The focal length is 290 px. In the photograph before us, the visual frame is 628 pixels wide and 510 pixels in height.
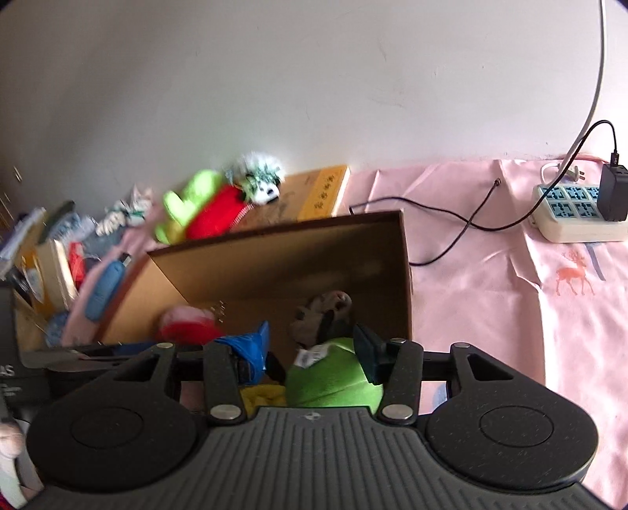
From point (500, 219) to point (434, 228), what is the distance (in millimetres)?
98

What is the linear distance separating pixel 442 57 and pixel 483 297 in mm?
373

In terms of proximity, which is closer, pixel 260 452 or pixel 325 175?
pixel 260 452

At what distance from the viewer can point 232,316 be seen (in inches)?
14.43

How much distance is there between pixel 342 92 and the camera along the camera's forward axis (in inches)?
17.65

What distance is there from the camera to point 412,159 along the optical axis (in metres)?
0.503

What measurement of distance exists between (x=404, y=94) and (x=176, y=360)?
1.631 feet

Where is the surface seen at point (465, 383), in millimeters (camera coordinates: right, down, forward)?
(40, 34, 65)

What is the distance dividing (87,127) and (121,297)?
68.8 cm

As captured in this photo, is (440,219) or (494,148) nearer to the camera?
(440,219)

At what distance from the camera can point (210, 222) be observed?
1.671 feet

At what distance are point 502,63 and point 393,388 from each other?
51.9 cm

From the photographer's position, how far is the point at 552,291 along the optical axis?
239 millimetres

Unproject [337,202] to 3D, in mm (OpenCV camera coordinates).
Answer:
(38, -89, 475)

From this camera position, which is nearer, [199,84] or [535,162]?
[535,162]

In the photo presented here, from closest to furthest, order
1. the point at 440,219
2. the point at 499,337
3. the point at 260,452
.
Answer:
1. the point at 260,452
2. the point at 499,337
3. the point at 440,219

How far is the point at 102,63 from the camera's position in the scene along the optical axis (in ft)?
1.500

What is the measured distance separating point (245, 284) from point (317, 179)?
0.907 feet

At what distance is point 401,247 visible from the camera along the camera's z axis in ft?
0.820

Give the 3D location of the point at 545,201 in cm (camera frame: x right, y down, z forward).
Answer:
(30.4, -7.3, 29.1)

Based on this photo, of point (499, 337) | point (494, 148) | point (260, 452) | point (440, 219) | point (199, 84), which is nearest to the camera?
point (260, 452)

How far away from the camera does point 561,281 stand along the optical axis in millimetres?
240

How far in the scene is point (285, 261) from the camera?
1.041 feet
